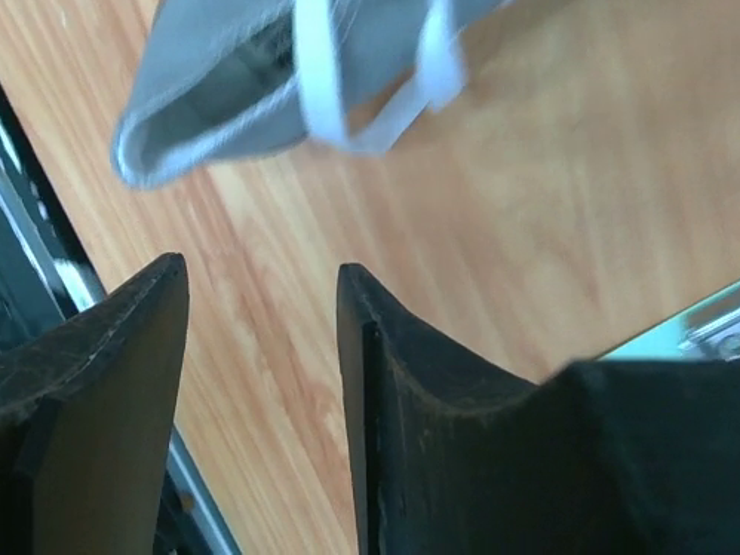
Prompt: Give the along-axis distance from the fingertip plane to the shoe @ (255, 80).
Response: about 1.8 inches

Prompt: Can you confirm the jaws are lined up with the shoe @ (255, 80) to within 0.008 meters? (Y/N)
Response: N

